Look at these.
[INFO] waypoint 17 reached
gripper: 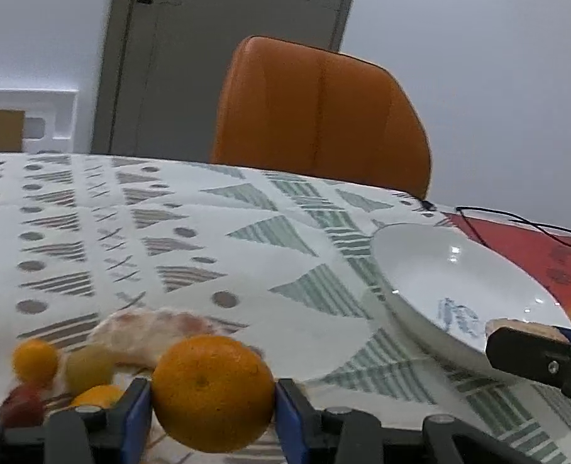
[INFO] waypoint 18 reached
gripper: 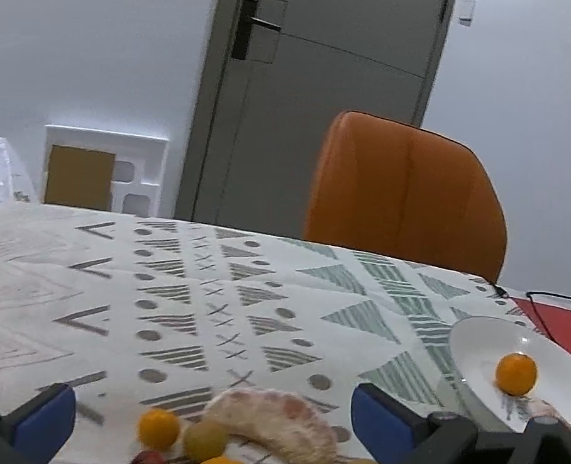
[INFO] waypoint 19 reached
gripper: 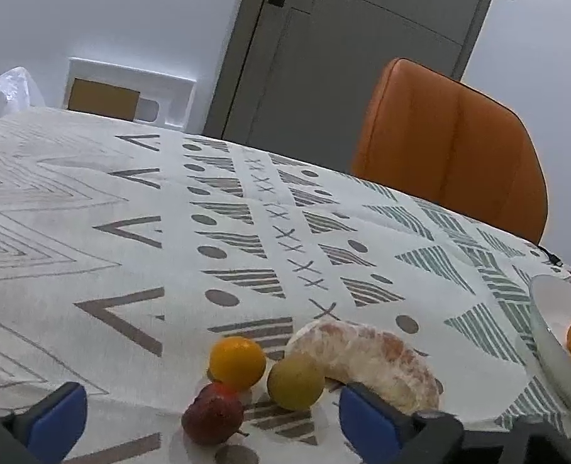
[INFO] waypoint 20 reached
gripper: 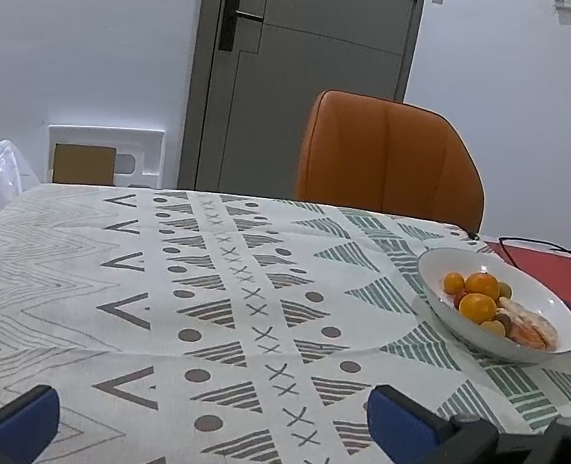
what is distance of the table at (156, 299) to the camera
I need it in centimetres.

38.2

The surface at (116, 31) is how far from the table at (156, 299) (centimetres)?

152.4

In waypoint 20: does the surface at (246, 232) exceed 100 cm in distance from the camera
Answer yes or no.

No

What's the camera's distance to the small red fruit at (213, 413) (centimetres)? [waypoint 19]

16.7

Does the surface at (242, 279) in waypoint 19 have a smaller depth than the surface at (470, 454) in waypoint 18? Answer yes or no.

No

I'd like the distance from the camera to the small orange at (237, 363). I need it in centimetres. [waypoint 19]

19.8

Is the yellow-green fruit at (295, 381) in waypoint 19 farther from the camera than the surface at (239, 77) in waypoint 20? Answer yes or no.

No

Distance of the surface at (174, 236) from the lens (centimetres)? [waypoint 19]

29.2

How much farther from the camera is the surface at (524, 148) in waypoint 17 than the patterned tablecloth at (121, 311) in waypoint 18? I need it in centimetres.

68.2

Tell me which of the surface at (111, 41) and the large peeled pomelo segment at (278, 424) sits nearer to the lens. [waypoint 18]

large peeled pomelo segment at (278, 424)

